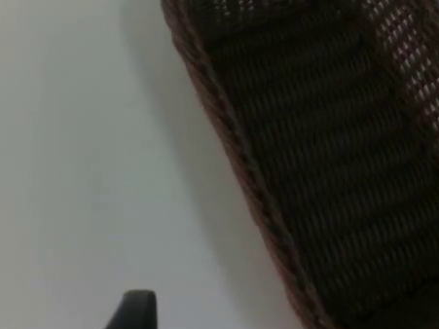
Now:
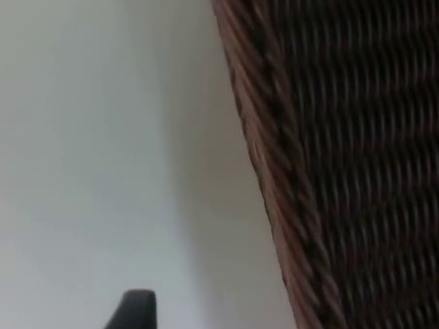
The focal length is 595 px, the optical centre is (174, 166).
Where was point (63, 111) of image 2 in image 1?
[120, 162]
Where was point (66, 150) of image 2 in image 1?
[124, 183]
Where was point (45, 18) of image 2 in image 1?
[104, 114]
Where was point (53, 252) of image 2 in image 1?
[123, 243]
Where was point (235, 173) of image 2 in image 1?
[231, 187]
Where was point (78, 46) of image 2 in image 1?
[125, 126]
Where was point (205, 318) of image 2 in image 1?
[226, 278]
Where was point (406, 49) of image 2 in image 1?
[328, 99]
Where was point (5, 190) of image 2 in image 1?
[91, 209]
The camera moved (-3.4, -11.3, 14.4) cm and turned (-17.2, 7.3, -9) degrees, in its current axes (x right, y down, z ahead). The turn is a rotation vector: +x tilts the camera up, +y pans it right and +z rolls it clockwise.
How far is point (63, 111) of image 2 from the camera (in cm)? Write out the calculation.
In image 1: (120, 162)
Lens distortion: small
Corrected for the turn = (120, 162) rotated by (17.2, -7.3, 9) degrees = (53, -40)
Shift in y = -40 - 111 = -151 px
Pixels from centre = -40 - 166 = -206 px
Depth = (focal length × move down - pixels from centre × move ahead) / shift = (595 × (-11.3) - (-206) × 14.4) / (-151) = (-6723.5 - (-2966.4)) / (-151) = -3757.1 / (-151) = 24.9 cm
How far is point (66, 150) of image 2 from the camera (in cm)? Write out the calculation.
In image 1: (124, 183)
Lens distortion: small
Corrected for the turn = (124, 183) rotated by (17.2, -7.3, 9) degrees = (55, -16)
Shift in y = -16 - 150 = -166 px
Pixels from centre = -16 - 166 = -182 px
Depth = (focal length × move down - pixels from centre × move ahead) / shift = (595 × (-11.3) - (-182) × 14.4) / (-166) = (-6723.5 - (-2620.8)) / (-166) = -4102.7 / (-166) = 24.7 cm
